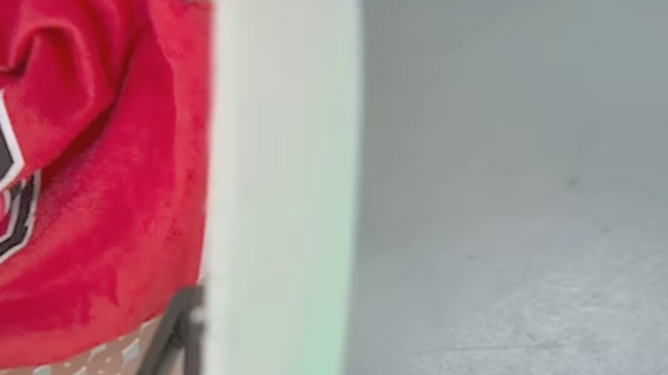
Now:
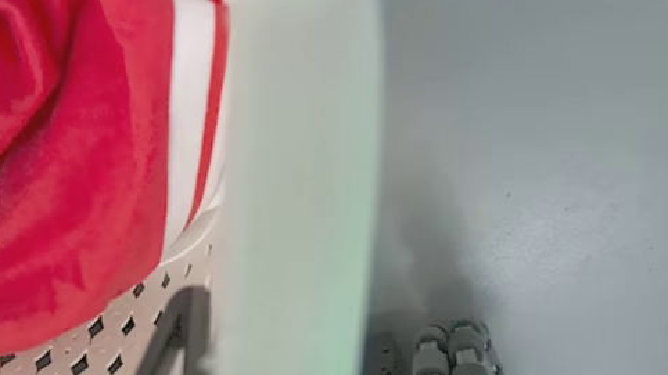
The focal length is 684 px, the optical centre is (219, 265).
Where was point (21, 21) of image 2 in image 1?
moved
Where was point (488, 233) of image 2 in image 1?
out of view
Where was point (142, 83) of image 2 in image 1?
moved
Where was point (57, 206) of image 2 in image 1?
moved
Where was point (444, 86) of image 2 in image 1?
out of view
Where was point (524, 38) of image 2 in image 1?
out of view
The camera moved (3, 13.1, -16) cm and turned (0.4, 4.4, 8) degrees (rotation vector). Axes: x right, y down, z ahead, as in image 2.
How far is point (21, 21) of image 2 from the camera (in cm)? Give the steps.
In image 1: it moved, so can't triangulate
Depth by eye: about 17.7 cm
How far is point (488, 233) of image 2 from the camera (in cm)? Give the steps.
In image 1: out of view, so can't triangulate
Depth by eye: about 42.3 cm
